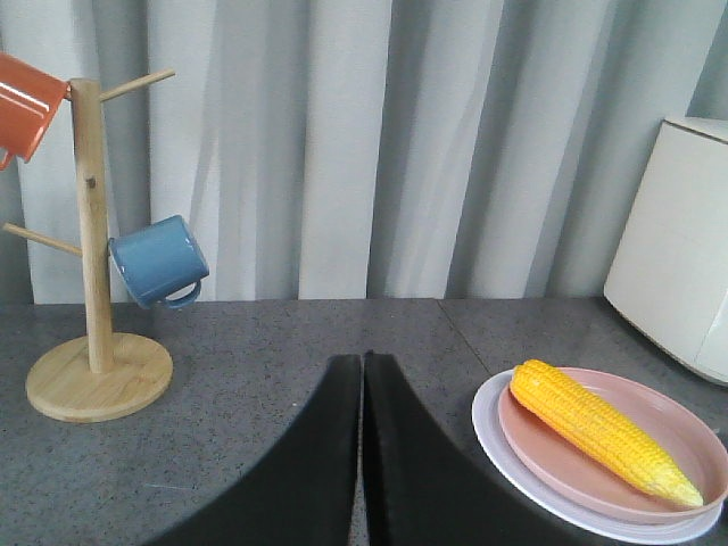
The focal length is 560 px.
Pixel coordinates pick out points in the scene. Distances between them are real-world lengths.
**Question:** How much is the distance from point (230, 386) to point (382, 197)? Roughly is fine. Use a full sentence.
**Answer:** Measured in 3D, the distance from point (230, 386) to point (382, 197) is 31 cm.

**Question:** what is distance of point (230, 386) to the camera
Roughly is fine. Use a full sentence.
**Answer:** The estimated depth of point (230, 386) from the camera is 58 cm.

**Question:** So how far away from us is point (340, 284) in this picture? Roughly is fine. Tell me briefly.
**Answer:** In camera coordinates, point (340, 284) has a depth of 76 cm.

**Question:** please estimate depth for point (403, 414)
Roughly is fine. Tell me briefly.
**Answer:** Point (403, 414) is at a depth of 9 cm.

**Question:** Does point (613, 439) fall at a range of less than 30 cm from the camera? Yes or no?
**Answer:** No

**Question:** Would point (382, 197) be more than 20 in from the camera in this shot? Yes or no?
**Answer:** Yes

